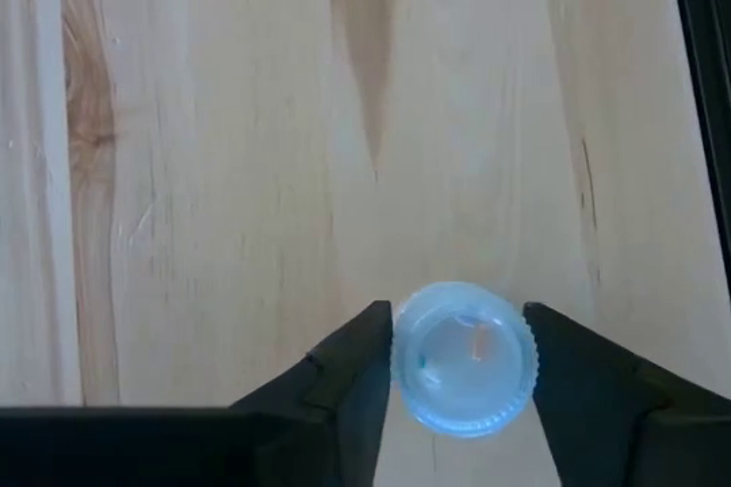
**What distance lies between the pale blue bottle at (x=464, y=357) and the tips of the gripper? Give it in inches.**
0.6

